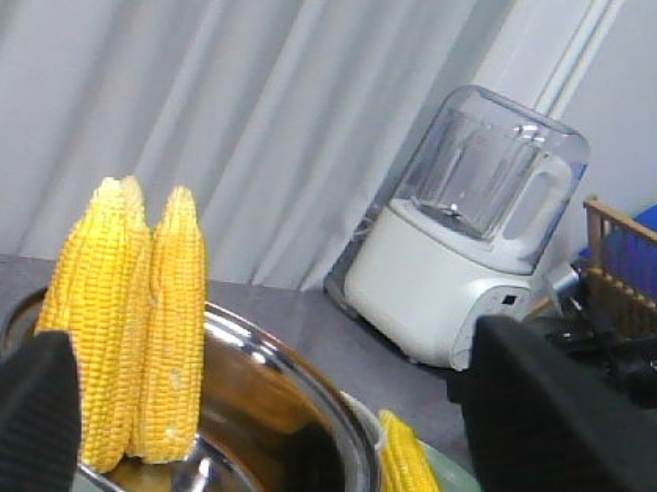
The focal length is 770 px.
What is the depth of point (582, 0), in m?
1.14
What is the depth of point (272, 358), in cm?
55.9
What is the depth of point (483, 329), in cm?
11.3
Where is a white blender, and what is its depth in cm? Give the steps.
Position in the image: (449, 256)
Endpoints: (403, 352), (535, 113)
Size in the image = √((535 − 403)² + (352 − 113)²) = 273 px
Physical size ≈ 36.2 cm
Distance from the camera = focal length × physical size / size in the image = 770 × 36.2 / 273 = 102.1 cm
